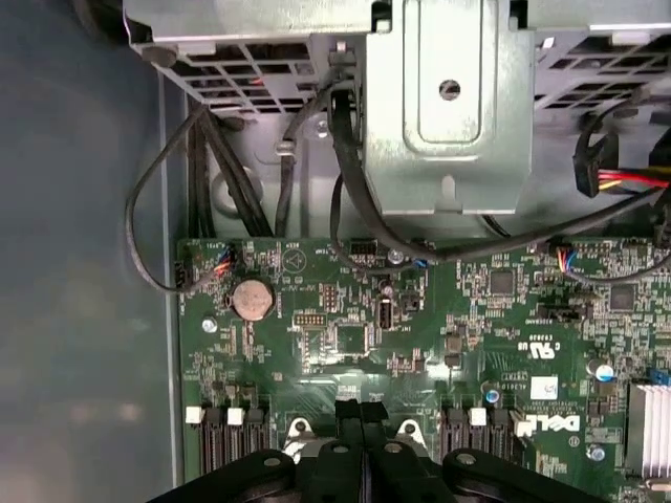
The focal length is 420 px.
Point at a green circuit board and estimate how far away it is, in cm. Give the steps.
Position in the image: (423, 340)
Endpoints: (179, 311), (631, 381)
Apparent size = √((631 - 179)² + (381 - 311)²) = 457 px
True size ≈ 22.9 cm
Depth = focal length · true size / apparent size = 420 · 22.9 / 457 = 21.0 cm
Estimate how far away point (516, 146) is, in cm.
11.9
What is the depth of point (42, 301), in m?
0.122
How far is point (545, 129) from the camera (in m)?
0.210
